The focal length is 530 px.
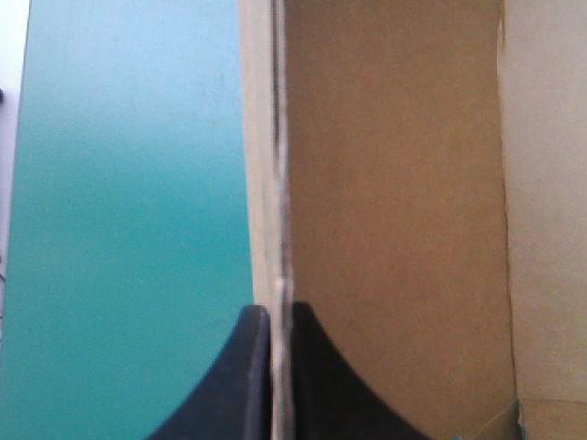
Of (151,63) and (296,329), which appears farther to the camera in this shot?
(151,63)

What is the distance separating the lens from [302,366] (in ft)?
0.294

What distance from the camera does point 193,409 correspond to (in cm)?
7.8

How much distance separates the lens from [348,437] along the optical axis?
70mm

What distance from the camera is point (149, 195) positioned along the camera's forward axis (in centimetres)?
42.3

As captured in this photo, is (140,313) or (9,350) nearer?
(140,313)

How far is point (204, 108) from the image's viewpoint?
0.388 m

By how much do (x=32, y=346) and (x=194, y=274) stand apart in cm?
22.7

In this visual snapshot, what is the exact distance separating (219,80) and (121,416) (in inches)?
11.75

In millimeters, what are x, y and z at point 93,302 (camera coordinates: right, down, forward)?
(-177, 73, 468)

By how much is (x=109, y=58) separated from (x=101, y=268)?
0.179 metres

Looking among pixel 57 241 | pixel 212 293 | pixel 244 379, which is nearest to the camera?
pixel 244 379

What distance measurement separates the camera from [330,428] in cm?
7.2

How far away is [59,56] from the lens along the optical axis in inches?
18.48

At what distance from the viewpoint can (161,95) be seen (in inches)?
16.06

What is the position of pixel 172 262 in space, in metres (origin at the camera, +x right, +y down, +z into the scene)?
(-0.095, 0.034, 0.417)

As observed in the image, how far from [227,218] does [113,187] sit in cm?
12.2

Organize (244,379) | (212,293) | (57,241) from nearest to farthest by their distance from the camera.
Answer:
(244,379) → (212,293) → (57,241)

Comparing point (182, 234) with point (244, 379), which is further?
point (182, 234)

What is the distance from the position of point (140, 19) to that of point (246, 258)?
20.9 cm

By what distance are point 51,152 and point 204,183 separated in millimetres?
183

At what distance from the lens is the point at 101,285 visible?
46.1 centimetres

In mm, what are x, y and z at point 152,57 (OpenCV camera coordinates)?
(-111, -128, 411)
